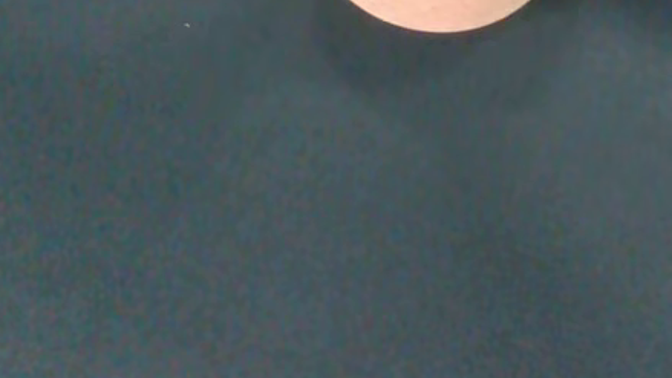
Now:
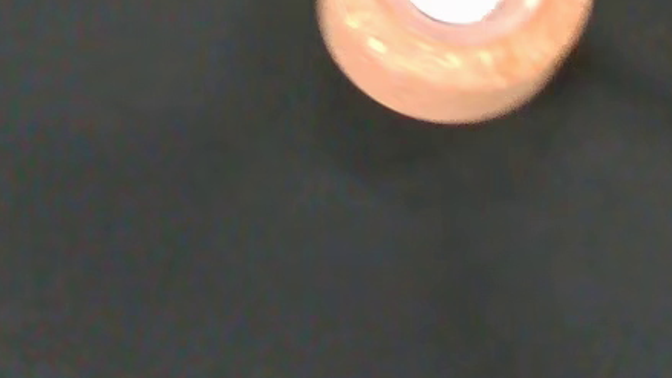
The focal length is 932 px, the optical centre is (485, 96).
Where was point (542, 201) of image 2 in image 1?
[548, 107]
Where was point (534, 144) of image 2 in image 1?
[536, 49]
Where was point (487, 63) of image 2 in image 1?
out of view
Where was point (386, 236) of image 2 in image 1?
[388, 151]
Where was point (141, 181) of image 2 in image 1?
[131, 108]
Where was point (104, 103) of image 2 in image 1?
[87, 31]
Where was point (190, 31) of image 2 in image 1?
out of view
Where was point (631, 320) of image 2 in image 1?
[646, 222]
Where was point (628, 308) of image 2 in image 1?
[642, 210]
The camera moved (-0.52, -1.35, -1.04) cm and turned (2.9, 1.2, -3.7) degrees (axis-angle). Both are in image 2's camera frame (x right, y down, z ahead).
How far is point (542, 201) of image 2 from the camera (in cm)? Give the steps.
Match in image 1: (548, 107)
Lens distortion: small
Corrected for the turn = (548, 107) rotated by (-2.9, -1.2, 3.7) degrees = (526, 158)
Shift in y = 158 - 201 = -43 px
Pixels from centre = 158 - 96 = 62 px
Depth = (focal length * move down - pixels from centre * move ahead) / shift = (932 * (-1.35) - 62 * (-1.04)) / (-43) = (-1258.2 - (-64.48)) / (-43) = -1193.72 / (-43) = 27.8 cm
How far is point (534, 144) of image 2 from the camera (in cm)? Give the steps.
Match in image 1: (536, 49)
Lens distortion: small
Corrected for the turn = (536, 49) rotated by (-2.9, -1.2, 3.7) degrees = (518, 99)
Shift in y = 99 - 144 = -45 px
Pixels from centre = 99 - 96 = 3 px
Depth = (focal length * move down - pixels from centre * move ahead) / shift = (932 * (-1.35) - 3 * (-1.04)) / (-45) = (-1258.2 - (-3.12)) / (-45) = -1255.08 / (-45) = 27.9 cm
